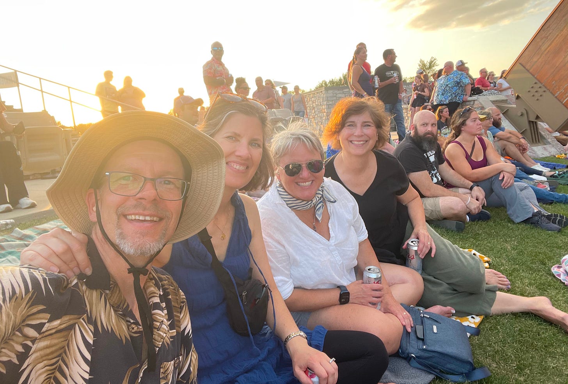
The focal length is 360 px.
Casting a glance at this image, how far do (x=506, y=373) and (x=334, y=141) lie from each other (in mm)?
2375

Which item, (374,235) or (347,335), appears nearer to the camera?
(347,335)

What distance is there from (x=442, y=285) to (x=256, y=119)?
7.28 feet

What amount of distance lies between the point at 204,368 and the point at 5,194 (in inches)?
244

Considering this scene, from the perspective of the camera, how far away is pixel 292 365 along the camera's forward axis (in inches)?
79.7

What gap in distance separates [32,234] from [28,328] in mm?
2702

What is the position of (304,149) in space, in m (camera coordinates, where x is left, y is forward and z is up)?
(-0.14, 2.55, 0.30)

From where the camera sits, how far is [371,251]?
294cm

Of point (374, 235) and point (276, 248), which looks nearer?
point (276, 248)

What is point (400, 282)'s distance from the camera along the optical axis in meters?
3.06

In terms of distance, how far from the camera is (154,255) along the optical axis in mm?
1369

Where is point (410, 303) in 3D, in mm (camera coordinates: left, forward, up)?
(-1071, 3027, -936)

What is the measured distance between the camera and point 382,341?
2.22 metres

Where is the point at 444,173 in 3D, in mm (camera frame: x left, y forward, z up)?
(-2527, 5652, 292)

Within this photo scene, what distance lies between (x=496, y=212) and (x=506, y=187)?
0.61 m

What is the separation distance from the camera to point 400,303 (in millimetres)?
2930

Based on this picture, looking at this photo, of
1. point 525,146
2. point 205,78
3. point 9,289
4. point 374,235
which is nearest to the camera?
point 9,289

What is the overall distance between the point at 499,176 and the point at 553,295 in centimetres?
255

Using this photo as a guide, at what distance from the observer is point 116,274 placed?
1.36 meters

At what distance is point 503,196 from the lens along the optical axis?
544 cm

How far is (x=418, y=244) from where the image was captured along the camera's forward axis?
3.21 metres

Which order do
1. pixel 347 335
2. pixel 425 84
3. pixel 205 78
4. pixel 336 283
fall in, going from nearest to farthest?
1. pixel 347 335
2. pixel 336 283
3. pixel 205 78
4. pixel 425 84

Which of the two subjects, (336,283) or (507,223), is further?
(507,223)
